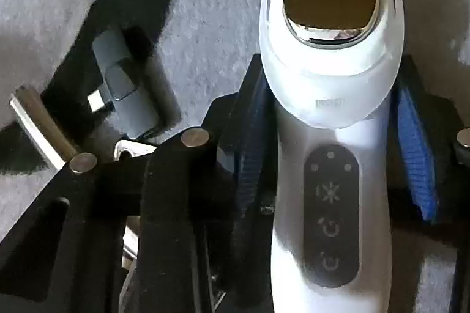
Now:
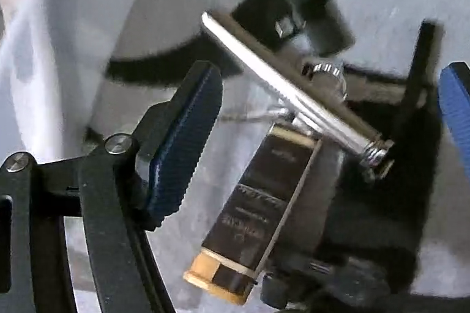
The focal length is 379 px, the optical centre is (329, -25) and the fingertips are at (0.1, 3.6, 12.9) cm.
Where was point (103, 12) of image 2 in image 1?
out of view
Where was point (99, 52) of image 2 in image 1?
out of view
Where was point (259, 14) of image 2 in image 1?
[74, 80]
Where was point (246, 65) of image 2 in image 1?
[48, 159]
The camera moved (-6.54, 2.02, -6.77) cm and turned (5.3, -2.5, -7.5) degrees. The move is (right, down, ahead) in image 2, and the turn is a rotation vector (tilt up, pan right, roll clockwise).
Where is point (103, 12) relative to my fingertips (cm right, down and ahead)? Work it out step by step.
Same point in image 1: out of view, so can't triangulate
Depth by eye ≈ 16.1 cm
Right of the camera ≈ -11.1 cm
Down from the camera ≈ 1.8 cm
Offset = (right, down, depth) - fingertips = (-11.1, 1.8, 16.1) - (0.1, 3.6, 12.9) = (-11.2, -1.8, 3.2) cm
If I closed now, would that point be between the fingertips? no
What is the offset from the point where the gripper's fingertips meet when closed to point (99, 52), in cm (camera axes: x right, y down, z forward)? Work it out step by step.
Same point in image 1: out of view, so can't triangulate
Depth by eye ≈ 16.0 cm
Right of the camera ≈ -11.4 cm
Down from the camera ≈ 3.8 cm
Offset = (right, down, depth) - fingertips = (-11.4, 3.8, 16.0) - (0.1, 3.6, 12.9) = (-11.5, 0.2, 3.1) cm
If I closed now, would that point be between the fingertips? no
